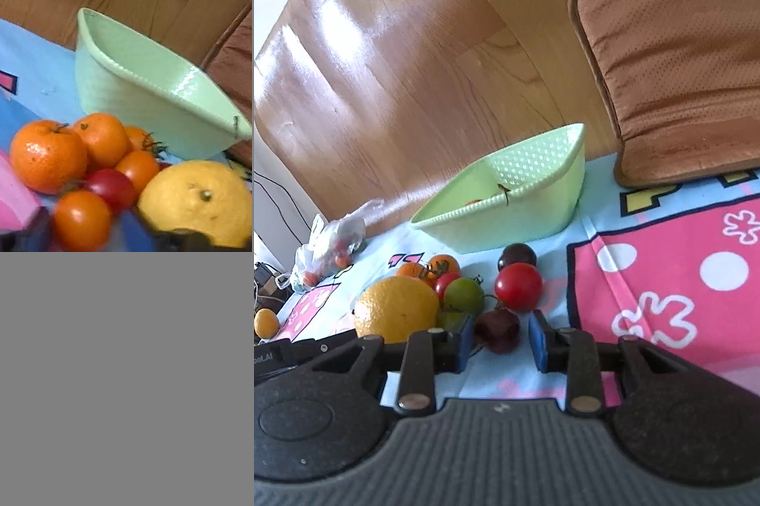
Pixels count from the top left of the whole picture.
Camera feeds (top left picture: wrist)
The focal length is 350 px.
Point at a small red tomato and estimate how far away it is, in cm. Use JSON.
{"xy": [112, 187], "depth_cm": 17.0}
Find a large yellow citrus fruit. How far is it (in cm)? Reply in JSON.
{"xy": [196, 202], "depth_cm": 15.3}
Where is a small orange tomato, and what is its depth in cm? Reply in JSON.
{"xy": [82, 220], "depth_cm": 14.4}
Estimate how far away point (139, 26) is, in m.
0.432
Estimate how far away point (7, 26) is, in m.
0.336
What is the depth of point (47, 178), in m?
0.168
